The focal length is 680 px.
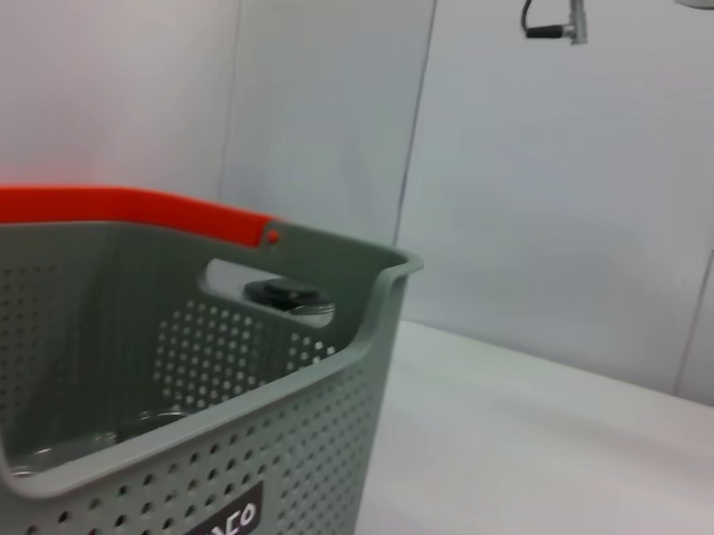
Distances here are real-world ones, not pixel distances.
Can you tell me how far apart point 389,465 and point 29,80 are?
0.373m

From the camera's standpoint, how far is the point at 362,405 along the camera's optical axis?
35.9 centimetres

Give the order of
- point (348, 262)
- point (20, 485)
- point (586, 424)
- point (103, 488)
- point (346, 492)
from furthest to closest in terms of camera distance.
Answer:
point (586, 424)
point (348, 262)
point (346, 492)
point (103, 488)
point (20, 485)

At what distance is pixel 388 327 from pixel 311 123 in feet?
2.074

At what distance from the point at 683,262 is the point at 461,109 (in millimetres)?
327

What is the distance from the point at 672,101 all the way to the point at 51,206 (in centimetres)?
67.9

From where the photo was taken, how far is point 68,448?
484mm

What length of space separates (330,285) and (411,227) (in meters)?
0.511

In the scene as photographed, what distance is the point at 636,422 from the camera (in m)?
0.703

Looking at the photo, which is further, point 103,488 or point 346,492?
point 346,492

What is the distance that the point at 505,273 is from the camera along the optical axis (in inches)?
35.11

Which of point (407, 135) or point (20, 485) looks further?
point (407, 135)

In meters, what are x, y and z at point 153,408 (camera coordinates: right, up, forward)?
(-0.145, -0.101, 0.505)

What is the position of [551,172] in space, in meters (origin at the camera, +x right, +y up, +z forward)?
(0.251, 0.124, 0.851)

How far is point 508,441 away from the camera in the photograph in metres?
0.613

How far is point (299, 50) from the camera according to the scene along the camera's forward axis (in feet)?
3.040

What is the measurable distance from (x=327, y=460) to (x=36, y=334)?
23.5 cm

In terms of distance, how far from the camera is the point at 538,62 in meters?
0.837

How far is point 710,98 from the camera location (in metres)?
0.776

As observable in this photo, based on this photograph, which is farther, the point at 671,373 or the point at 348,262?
the point at 671,373

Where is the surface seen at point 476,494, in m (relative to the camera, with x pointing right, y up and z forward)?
(0.096, -0.168, 0.516)

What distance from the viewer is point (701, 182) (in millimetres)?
792

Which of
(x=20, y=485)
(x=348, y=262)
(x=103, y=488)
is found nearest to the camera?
(x=20, y=485)
